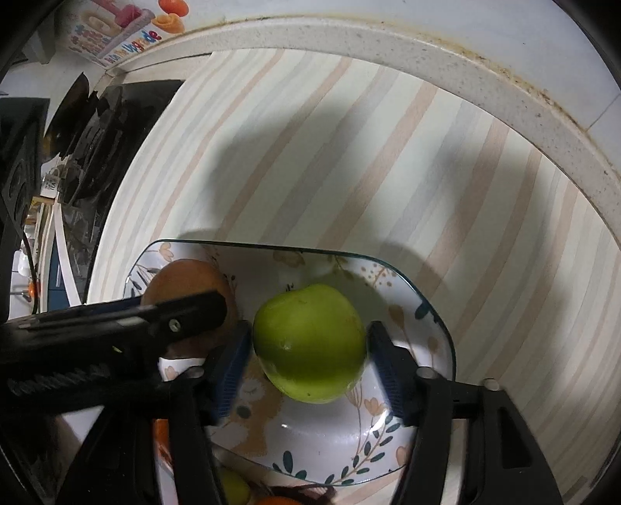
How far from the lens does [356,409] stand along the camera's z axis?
13.3 centimetres

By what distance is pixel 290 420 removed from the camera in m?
0.146

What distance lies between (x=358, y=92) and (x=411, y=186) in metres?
0.093

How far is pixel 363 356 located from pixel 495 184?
0.142 meters

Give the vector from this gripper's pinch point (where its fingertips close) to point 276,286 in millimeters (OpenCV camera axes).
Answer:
(-22, -22, 22)

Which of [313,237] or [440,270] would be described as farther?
[313,237]

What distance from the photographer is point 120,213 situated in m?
0.245

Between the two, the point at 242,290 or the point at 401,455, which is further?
the point at 242,290

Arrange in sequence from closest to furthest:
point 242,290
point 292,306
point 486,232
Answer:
point 292,306
point 486,232
point 242,290

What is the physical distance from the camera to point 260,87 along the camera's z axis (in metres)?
0.186

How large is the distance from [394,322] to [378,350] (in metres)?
0.038

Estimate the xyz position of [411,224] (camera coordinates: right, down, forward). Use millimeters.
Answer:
(65, -25, 139)

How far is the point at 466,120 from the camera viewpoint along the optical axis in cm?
12.7

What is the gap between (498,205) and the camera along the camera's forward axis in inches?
4.73

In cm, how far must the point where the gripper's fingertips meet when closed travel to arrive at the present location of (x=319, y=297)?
3.2

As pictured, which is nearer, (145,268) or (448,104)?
(448,104)

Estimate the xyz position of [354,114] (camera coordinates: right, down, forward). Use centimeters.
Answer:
(3.4, -11.4, 15.5)

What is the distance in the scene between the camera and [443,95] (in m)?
0.133

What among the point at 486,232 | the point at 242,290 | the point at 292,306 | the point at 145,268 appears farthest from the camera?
the point at 145,268

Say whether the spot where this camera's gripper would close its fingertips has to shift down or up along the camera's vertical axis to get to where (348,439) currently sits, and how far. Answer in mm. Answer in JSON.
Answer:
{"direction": "down", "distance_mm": 84}

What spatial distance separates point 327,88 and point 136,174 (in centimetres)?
25.8

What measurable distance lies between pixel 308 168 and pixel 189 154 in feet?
0.447

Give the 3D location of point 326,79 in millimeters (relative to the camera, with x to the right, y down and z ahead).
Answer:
(15, -162, 164)

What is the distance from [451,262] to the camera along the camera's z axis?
0.427 ft

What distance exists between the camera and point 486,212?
123 mm

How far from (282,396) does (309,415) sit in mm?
23

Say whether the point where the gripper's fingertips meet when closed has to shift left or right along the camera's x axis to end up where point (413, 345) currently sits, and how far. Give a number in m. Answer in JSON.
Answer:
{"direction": "right", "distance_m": 0.057}
